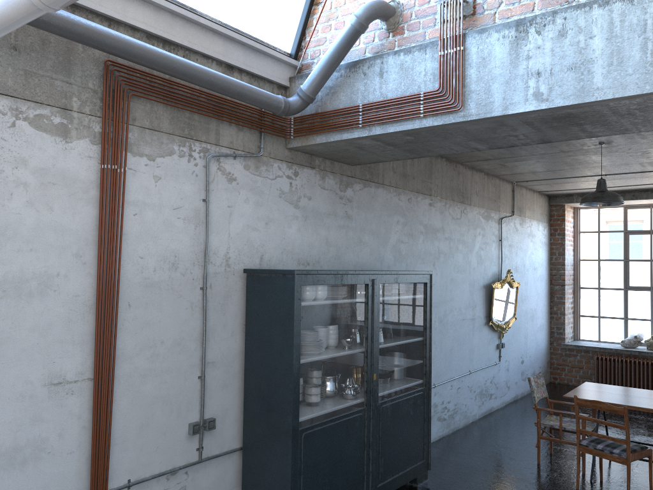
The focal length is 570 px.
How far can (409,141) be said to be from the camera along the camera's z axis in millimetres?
4936

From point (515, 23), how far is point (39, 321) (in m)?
3.74

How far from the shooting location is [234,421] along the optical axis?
15.6 ft

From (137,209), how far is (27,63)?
44.8 inches

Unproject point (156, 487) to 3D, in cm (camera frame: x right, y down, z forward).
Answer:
(-124, 177, 413)

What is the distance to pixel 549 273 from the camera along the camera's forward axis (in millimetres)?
11813

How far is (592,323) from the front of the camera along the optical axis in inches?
474

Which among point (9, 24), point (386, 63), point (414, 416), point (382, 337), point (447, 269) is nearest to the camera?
point (9, 24)

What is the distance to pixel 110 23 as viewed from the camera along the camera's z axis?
3871 mm

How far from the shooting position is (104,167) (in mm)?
3780

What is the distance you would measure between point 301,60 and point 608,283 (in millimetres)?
9382

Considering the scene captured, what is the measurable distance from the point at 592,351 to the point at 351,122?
348 inches

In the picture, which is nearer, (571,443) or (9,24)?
(9,24)

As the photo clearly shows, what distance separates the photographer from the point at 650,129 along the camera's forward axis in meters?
4.36

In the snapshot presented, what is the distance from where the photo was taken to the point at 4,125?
3321 mm

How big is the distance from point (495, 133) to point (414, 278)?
1.95 metres

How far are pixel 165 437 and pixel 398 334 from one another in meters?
2.56

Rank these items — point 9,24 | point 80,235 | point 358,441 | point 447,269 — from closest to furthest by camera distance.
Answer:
1. point 9,24
2. point 80,235
3. point 358,441
4. point 447,269

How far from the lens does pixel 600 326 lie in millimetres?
11931

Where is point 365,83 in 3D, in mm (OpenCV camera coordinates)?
(325, -1357, 4765)

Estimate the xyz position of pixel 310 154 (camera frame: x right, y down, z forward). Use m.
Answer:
(-0.15, -0.89, 5.58)

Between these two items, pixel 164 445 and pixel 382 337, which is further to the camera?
pixel 382 337
